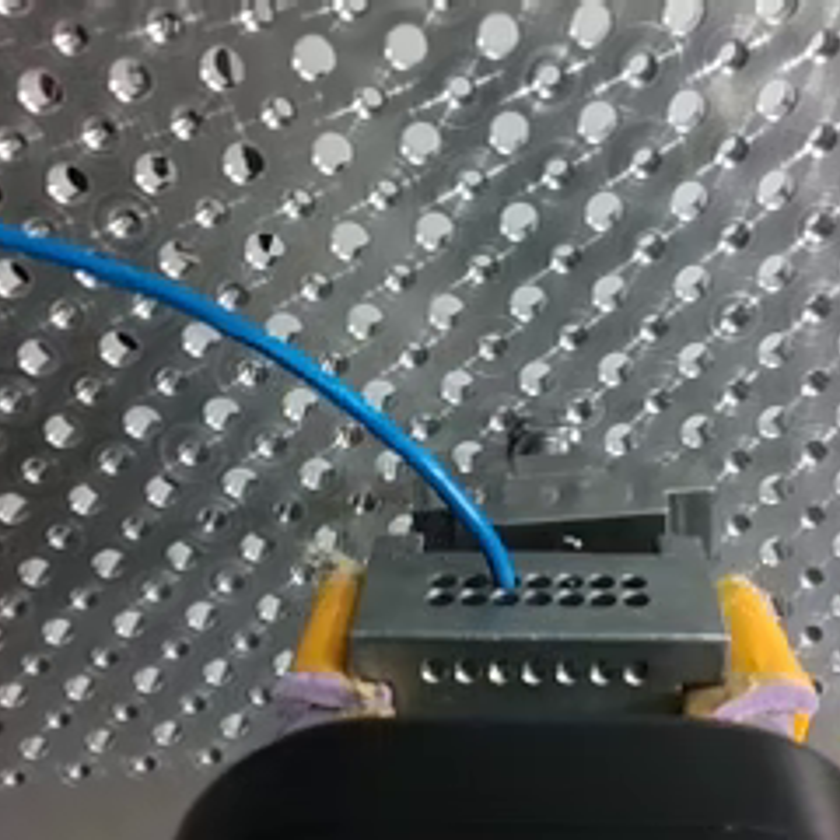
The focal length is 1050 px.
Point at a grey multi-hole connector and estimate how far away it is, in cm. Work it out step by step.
Pixel: (589, 642)
Endpoints: (355, 624), (722, 624)
Apparent size = 722 − 355 = 367 px
Real size ≈ 4.4 cm
Depth = focal length × real size ÷ apparent size = 1050 × 4.4 ÷ 367 = 12.6 cm
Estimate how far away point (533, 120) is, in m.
0.236
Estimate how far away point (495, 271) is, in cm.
25.2
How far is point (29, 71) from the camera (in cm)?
22.8
